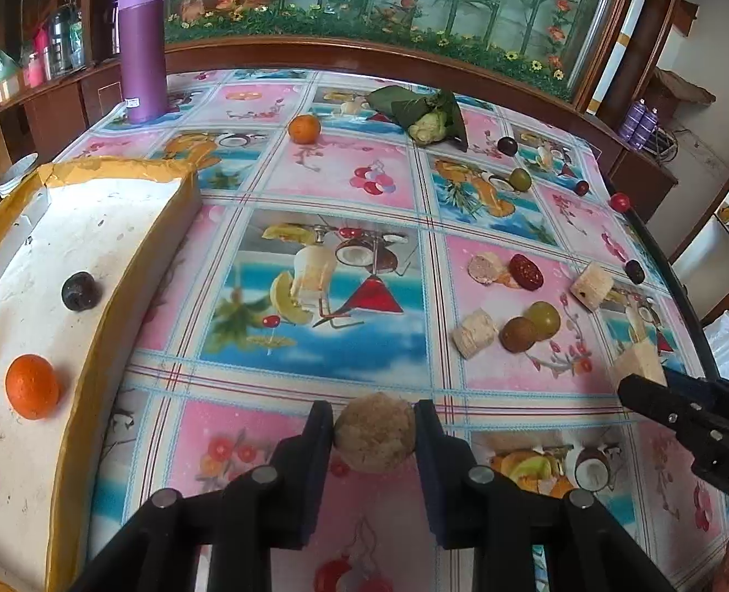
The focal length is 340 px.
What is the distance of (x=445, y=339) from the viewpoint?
192mm

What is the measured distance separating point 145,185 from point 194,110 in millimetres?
228

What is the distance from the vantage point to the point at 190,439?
0.132 meters

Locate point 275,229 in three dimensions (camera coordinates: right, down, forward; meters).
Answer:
(-0.062, -0.047, 0.227)

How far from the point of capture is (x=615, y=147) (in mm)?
980

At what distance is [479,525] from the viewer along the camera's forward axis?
2.39 inches

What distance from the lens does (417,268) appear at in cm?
22.5

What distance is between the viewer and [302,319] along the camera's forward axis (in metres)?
0.185

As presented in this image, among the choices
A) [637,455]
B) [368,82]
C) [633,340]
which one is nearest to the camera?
[637,455]

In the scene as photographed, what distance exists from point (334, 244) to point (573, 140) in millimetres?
500

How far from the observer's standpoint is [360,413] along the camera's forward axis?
11.0 cm

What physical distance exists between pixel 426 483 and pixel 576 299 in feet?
0.746

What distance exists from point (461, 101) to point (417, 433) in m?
0.501

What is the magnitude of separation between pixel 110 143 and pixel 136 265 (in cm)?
30.6

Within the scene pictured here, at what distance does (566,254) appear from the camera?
27.4 centimetres

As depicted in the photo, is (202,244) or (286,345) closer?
(286,345)

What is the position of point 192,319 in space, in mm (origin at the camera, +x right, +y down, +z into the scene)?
(-97, 12, 173)

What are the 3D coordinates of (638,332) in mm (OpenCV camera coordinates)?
(248, 27, 231)

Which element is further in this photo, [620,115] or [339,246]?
[620,115]

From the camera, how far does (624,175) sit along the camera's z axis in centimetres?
102.8

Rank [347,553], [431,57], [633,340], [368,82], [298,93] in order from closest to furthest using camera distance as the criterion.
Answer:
1. [347,553]
2. [633,340]
3. [298,93]
4. [368,82]
5. [431,57]

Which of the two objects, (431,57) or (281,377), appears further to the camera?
(431,57)

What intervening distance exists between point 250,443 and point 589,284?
0.813ft
